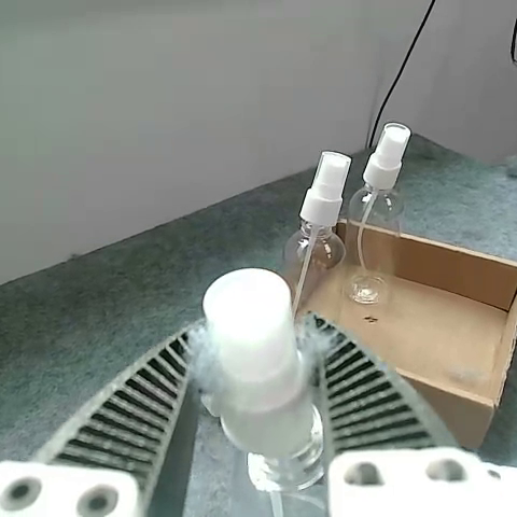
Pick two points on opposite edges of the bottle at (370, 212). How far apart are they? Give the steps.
Real size ~ 3.9 cm
Endpoints: (348, 210), (400, 216)
Apparent size = sqrt((400 - 348)**2 + (216 - 210)**2) = 52 px
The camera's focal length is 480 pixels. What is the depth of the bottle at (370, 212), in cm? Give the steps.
Distance = focal length * real size / apparent size = 480 * 3.9 / 52 = 36.0 cm
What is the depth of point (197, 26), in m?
0.445
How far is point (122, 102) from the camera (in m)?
0.435
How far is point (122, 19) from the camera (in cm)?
40.3
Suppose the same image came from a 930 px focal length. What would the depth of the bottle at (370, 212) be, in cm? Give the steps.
Distance = focal length * real size / apparent size = 930 * 3.9 / 52 = 69.8 cm
